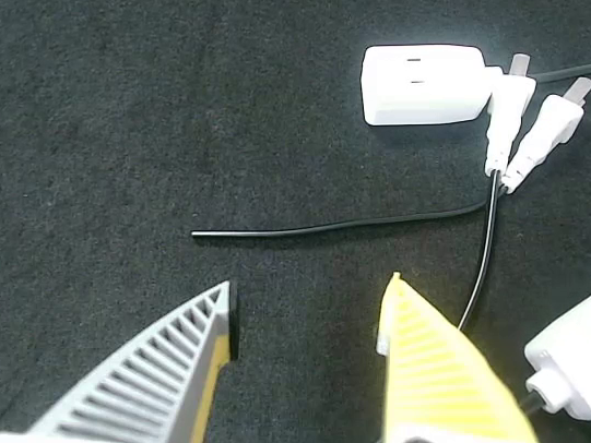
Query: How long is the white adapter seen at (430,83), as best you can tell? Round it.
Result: 2 inches.
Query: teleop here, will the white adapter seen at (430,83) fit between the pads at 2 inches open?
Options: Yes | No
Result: Yes
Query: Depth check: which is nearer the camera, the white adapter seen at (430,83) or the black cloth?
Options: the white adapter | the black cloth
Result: the white adapter
